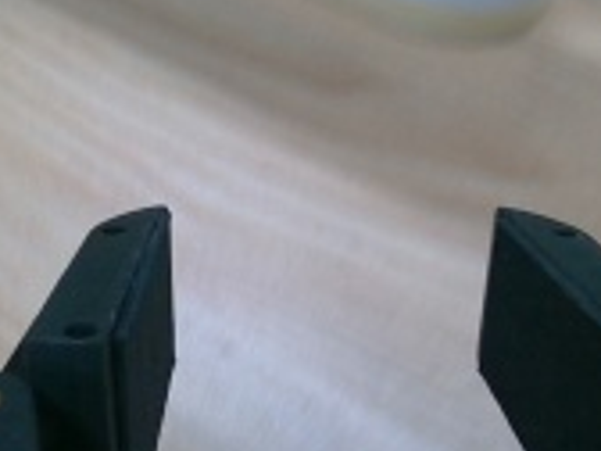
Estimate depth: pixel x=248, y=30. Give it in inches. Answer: 8.6 in
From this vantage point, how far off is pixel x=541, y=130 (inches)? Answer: 7.9 in
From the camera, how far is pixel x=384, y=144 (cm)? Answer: 19.3 cm
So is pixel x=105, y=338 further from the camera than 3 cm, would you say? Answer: Yes
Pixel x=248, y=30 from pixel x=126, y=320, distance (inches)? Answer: 6.2 in
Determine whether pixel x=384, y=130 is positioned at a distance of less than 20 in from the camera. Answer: Yes
